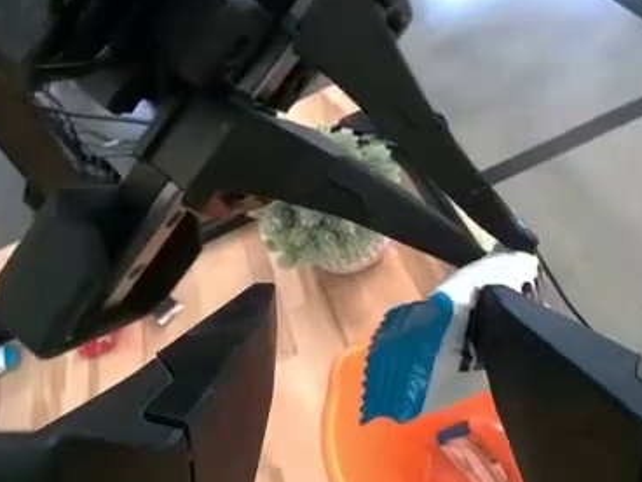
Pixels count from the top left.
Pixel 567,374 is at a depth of 0.08 metres.
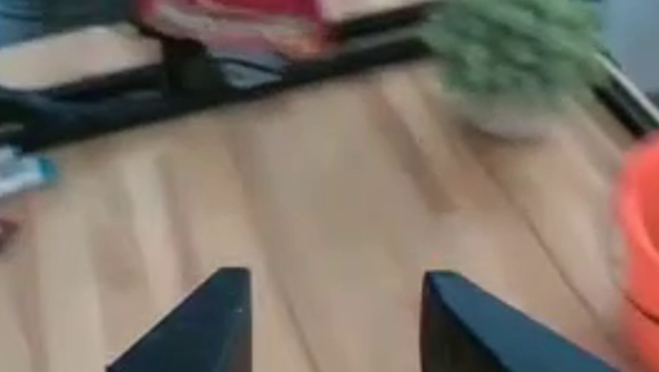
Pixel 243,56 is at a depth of 0.81 metres.
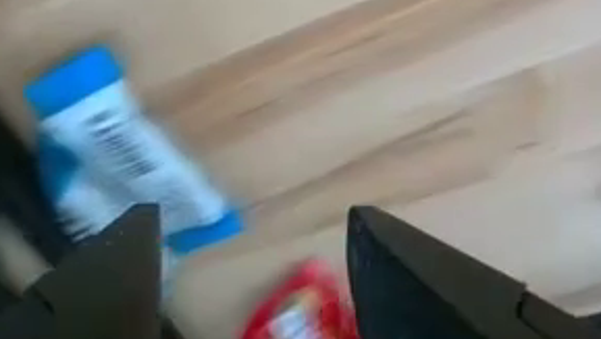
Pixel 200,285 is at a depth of 0.30 metres.
